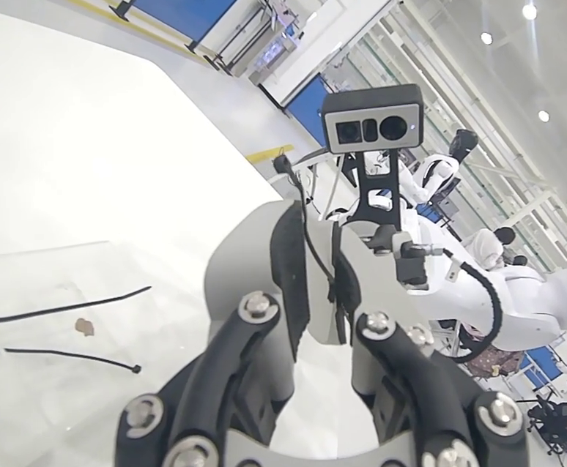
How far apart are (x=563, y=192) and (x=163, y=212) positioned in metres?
7.00

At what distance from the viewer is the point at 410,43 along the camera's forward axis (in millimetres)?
5429

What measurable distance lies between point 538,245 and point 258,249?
6.94 metres

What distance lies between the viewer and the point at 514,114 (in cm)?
529.6

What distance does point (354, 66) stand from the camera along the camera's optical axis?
562.2 cm

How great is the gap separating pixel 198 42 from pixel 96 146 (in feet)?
13.39

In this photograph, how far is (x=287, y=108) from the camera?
5436 millimetres

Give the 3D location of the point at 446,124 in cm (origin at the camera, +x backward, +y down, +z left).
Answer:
(-558.6, -182.7, -272.0)

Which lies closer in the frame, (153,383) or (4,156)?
(153,383)

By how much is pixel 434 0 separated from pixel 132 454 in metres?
6.67

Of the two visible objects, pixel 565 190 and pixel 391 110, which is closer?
pixel 391 110

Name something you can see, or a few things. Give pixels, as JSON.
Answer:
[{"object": "thin black zip tie", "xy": [310, 242]}]

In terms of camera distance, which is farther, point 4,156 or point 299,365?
point 299,365

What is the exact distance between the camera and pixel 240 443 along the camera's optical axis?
0.217 ft

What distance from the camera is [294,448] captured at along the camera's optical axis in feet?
1.00

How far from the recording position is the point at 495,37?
482.4 cm

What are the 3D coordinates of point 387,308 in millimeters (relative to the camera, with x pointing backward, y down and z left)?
(-90, 20, -27)

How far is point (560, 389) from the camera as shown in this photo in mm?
4383
